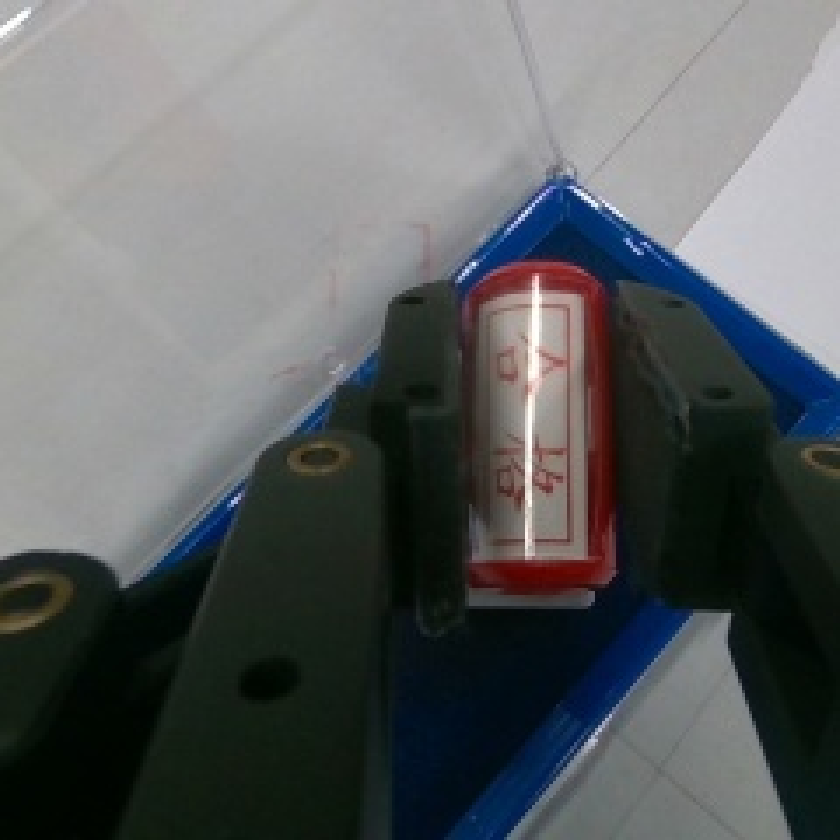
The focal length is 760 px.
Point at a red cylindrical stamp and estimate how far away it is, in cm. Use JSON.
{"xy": [537, 348], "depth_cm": 10.7}
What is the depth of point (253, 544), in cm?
6.7
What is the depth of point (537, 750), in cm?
13.8
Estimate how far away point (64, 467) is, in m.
0.173
